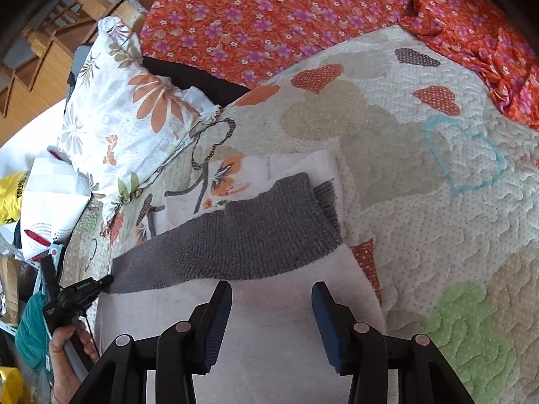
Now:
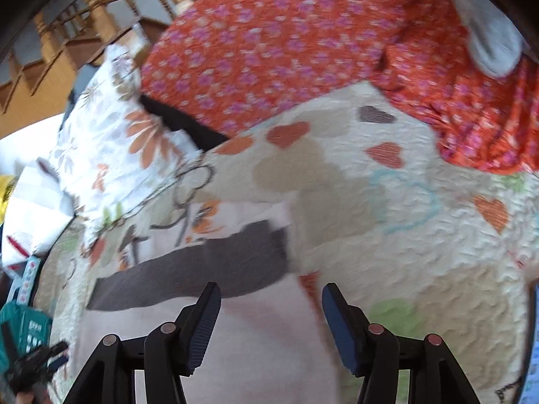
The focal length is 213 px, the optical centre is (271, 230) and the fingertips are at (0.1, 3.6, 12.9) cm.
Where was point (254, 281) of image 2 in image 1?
[289, 255]
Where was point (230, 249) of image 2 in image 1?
[257, 214]
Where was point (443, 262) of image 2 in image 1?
[515, 236]
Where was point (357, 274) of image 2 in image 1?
[422, 245]
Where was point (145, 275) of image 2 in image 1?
[160, 250]
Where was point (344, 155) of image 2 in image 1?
[389, 97]
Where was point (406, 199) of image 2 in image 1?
[469, 152]
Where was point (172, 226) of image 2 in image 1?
[189, 190]
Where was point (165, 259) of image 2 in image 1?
[182, 230]
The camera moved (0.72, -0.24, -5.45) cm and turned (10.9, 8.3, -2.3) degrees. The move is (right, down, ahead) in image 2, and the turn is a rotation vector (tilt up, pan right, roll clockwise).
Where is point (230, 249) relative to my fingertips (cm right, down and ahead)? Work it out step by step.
Same point in image 1: (257, 214)
Lens distortion: small
Without the rotation = (257, 214) rotated by (-10.9, -8.3, 2.3) degrees = (225, 254)
Disparity in x = 225 − 230 = -5 px, too small to triangulate
Estimated depth ≈ 25.8 cm
Right of the camera = (x − centre x) × depth ÷ focal length = (230 − 271) × 25.8 ÷ 213 = -5.0 cm
Down from the camera = (y − centre y) × depth ÷ focal length = (249 − 230) × 25.8 ÷ 213 = 2.3 cm
From the fingertips = (right, down, depth) − fingertips = (-5.0, 2.3, 25.8) − (0.1, 3.6, 12.9) = (-5.1, -1.3, 12.9) cm
Between the fingers? no
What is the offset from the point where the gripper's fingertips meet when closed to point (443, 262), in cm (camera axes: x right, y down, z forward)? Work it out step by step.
Same point in image 1: (515, 236)
Lens distortion: too large to triangulate
Estimated depth ≈ 15.5 cm
Right of the camera ≈ 16.7 cm
Down from the camera ≈ 3.1 cm
From the fingertips = (right, down, depth) − fingertips = (16.7, 3.1, 15.5) − (0.1, 3.6, 12.9) = (16.6, -0.5, 2.6) cm
Between the fingers? no
